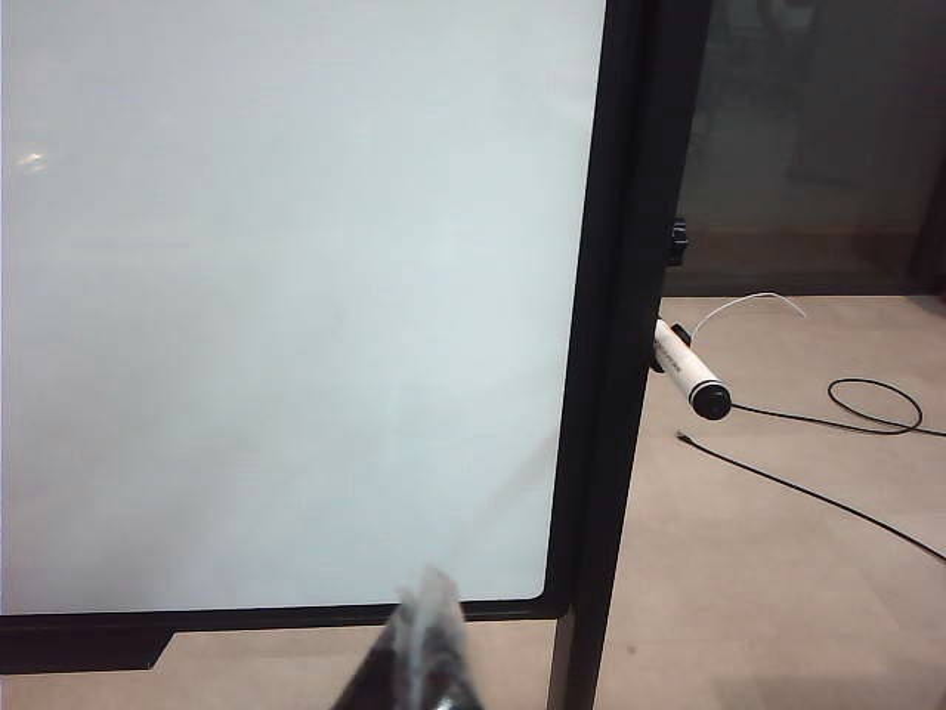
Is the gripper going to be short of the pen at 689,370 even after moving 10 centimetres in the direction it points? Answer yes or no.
Yes

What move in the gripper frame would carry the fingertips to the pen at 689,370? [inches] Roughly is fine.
The fingertips will meet the pen at 689,370 after a gripper-frame move of 4 inches to the right, 3 inches down and 7 inches forward.

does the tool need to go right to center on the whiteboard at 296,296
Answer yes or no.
No

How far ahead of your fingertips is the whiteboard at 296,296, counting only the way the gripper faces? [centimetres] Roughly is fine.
Something like 21 centimetres.

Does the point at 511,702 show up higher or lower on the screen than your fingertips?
In the image, the point at 511,702 appears lower than the fingertips.

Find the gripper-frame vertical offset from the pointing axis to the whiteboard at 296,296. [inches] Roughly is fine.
In the end effector's frame, the vertical correction needed to align with the whiteboard at 296,296 is 2 inches down.

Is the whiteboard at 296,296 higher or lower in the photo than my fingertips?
In the photo, the whiteboard at 296,296 appears higher than the fingertips.

